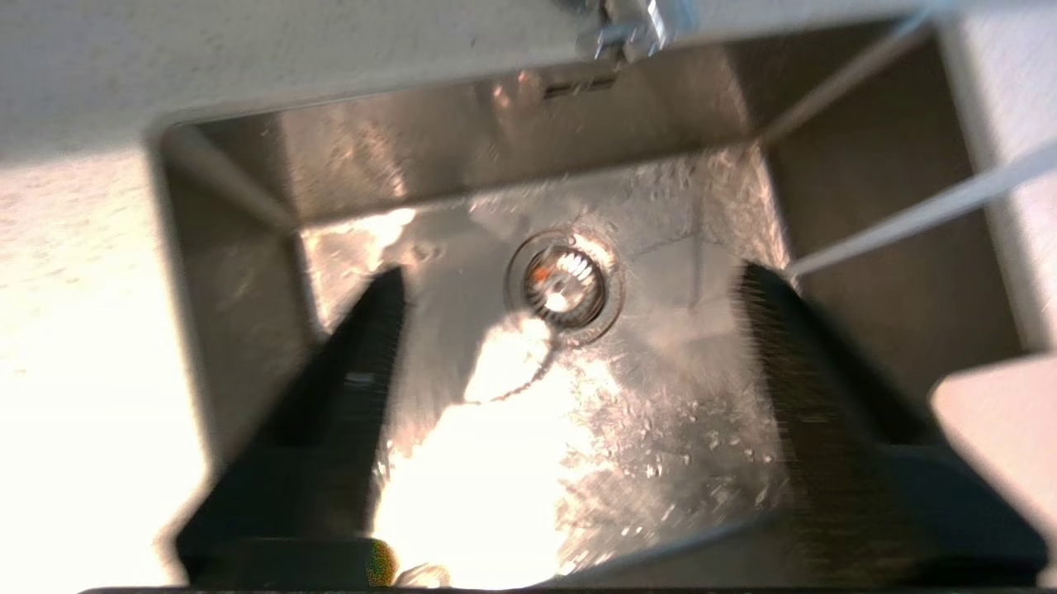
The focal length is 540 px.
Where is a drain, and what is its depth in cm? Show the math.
Pixel: (563, 275)
Opposite edges: (520, 247), (615, 318)
Size in the image = sqrt((615 - 520)^2 + (318 - 247)^2) = 119 px
Actual size: about 11.4 cm
Distance = focal length * actual size / size in the image = 540 * 11.4 / 119 = 51.7 cm
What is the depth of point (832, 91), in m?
0.431
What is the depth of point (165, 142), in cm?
30.4
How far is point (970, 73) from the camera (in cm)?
34.6
